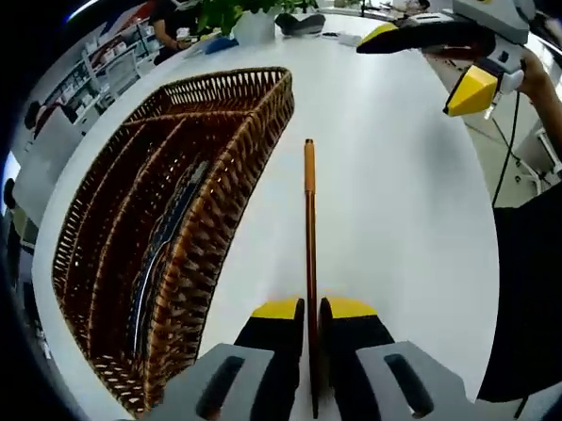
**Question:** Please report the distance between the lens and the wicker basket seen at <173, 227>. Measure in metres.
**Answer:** roughly 0.157 metres

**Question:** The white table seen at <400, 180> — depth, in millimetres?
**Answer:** roughly 152 millimetres

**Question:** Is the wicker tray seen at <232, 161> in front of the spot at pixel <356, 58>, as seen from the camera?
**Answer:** yes

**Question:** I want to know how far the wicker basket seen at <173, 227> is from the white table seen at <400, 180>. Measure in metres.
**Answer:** roughly 0.204 metres

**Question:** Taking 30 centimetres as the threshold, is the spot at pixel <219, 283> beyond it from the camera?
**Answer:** no

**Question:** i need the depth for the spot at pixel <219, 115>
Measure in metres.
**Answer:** roughly 0.156 metres

